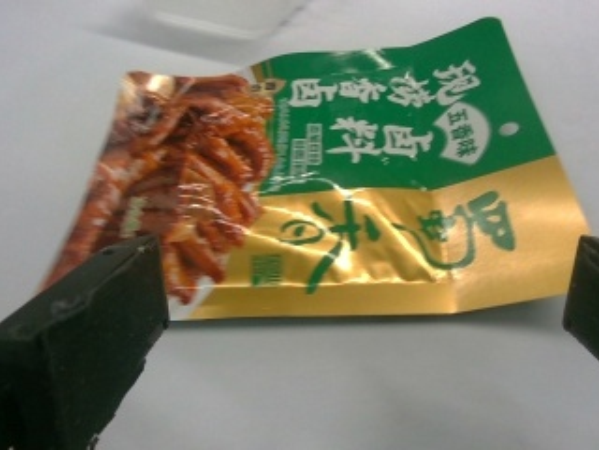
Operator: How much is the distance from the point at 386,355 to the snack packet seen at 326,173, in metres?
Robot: 0.086 metres
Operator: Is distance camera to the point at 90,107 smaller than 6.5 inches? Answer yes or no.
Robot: no
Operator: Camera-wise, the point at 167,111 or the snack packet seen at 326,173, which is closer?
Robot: the snack packet seen at 326,173
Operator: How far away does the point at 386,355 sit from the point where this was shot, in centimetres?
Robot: 15.8 centimetres
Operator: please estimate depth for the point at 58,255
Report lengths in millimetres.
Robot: 197 millimetres
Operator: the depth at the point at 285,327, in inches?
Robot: 6.7 inches
